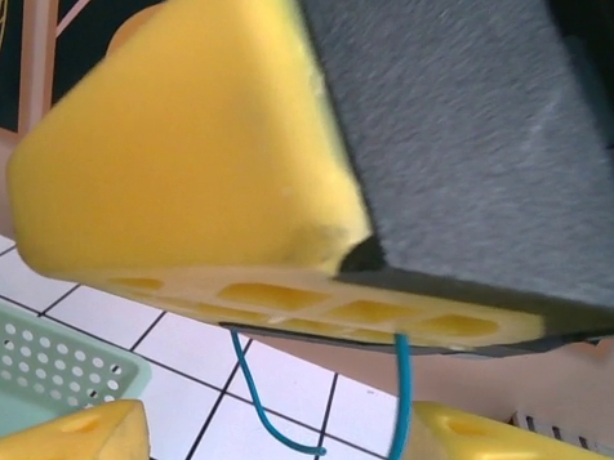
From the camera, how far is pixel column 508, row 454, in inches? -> 2.9 inches
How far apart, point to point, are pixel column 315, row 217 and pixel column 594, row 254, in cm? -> 2.8 centimeters
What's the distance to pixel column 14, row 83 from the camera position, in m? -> 0.576 meters
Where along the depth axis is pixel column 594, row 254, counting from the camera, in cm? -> 5.1 centimeters
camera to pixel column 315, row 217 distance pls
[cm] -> 4.2 centimeters
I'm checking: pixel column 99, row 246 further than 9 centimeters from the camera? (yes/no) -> No
